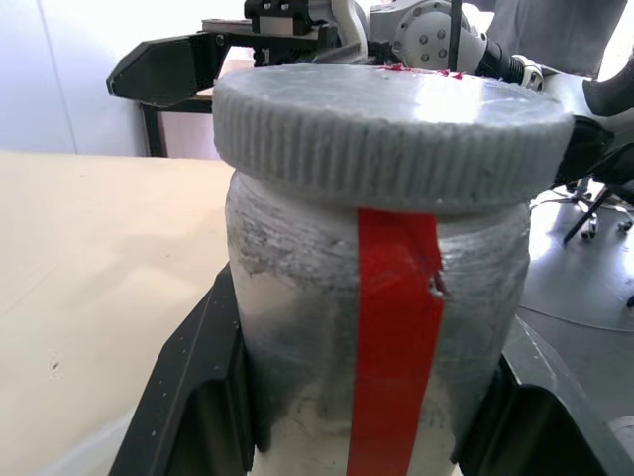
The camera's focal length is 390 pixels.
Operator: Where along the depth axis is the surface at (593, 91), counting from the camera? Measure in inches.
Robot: 11.2
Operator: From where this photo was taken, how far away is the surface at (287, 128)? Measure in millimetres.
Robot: 54
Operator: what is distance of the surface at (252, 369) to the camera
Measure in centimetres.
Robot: 6.4
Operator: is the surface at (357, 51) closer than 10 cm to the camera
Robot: nope
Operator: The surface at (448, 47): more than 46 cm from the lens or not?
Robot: nope
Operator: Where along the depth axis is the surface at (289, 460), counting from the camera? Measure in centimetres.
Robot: 6.8
